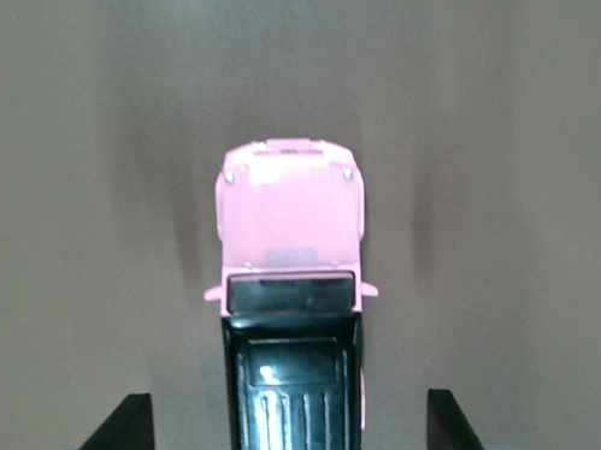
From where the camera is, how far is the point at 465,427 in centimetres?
12.2

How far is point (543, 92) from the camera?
172 mm

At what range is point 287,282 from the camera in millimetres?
148

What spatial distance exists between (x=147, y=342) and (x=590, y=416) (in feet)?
0.643

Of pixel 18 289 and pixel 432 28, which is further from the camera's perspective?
pixel 18 289

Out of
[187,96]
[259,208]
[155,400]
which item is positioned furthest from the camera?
[155,400]

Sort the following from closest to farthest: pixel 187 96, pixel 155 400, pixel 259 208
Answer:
pixel 259 208
pixel 187 96
pixel 155 400

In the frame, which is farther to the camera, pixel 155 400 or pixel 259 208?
pixel 155 400

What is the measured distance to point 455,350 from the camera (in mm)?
194

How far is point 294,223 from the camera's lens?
0.502ft

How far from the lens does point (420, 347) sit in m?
0.194

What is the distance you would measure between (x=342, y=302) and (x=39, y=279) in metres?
0.124

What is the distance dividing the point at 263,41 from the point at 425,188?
0.269 feet

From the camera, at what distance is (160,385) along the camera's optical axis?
0.197 m

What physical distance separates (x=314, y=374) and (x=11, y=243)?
0.130 metres

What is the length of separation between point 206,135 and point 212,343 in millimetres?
84

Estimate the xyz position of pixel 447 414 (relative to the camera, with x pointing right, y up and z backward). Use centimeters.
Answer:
(4.1, -5.4, -12.9)

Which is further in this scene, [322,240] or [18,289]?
[18,289]

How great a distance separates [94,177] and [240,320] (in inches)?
3.32

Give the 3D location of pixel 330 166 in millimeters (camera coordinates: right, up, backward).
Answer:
(10, 19, -152)

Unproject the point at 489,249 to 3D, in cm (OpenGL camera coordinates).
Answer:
(7.7, -1.0, -18.5)

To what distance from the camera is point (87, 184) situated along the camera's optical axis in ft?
0.591

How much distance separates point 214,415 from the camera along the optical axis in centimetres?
20.0
